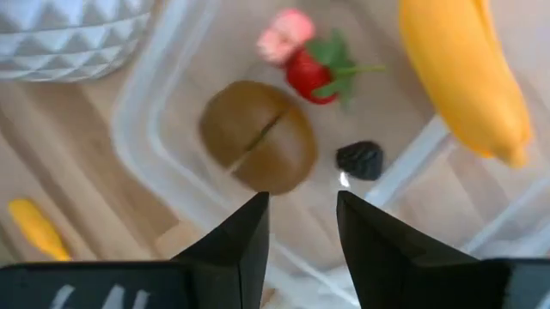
Input: If the tiny dark bumpy berry at x=359, y=157 were spun around to face directly away from the brown ball, which side of the picture would it be facing, left or right?
Output: Right.
Input: If the tiny dark bumpy berry at x=359, y=157 were pushed a little toward the right edge of the frame, would it get farther from the centre?
Output: Yes.
